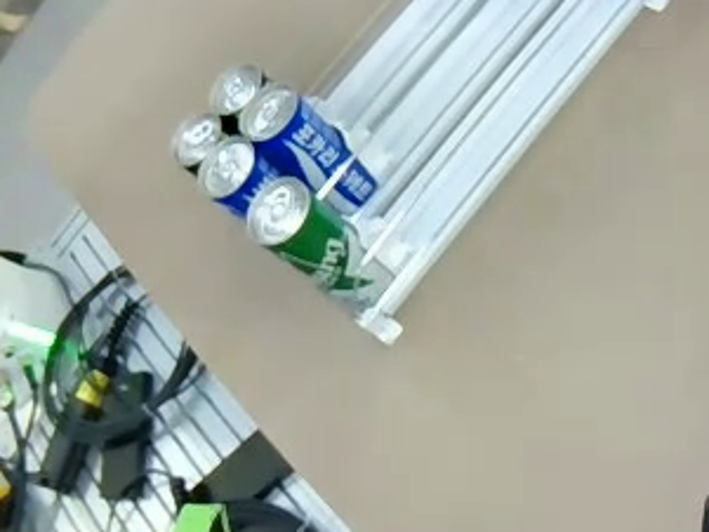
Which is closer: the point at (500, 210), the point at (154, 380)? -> the point at (500, 210)
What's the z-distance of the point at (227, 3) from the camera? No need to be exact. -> 0.98 m
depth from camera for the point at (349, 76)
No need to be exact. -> 0.81 m
